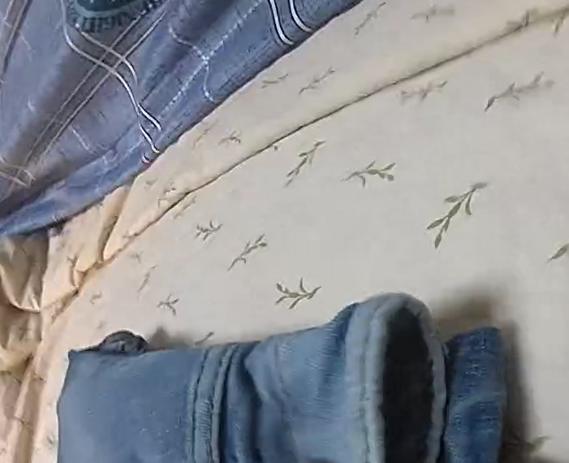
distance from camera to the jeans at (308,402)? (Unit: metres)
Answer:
About 0.12 metres
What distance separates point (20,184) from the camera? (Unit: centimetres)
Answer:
About 48 centimetres
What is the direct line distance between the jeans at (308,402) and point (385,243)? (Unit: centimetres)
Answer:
About 8 centimetres
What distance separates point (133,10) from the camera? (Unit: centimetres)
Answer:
About 37 centimetres
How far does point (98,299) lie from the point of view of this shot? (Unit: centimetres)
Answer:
About 41 centimetres
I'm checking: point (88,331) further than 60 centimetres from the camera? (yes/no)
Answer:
No
